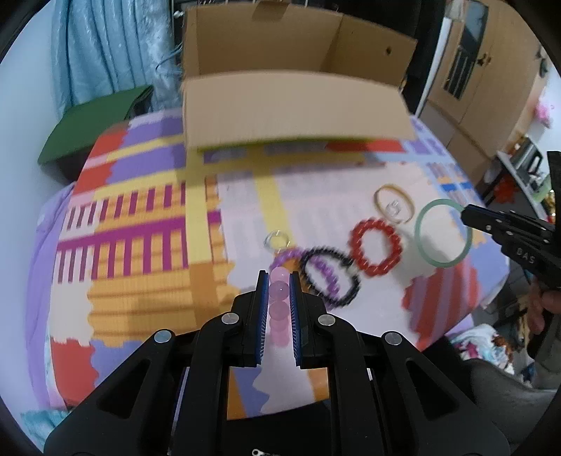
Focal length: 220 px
sensor-to-point (320, 335) distance: 2.9 inches
depth at point (290, 239): 9.2 inches
point (389, 116) distance from lens: 9.3 inches
spatial distance point (320, 335) to point (399, 335): 1.2 inches
range point (325, 156) to point (389, 116): 4.5 inches
camera depth of point (129, 80): 22.9 inches
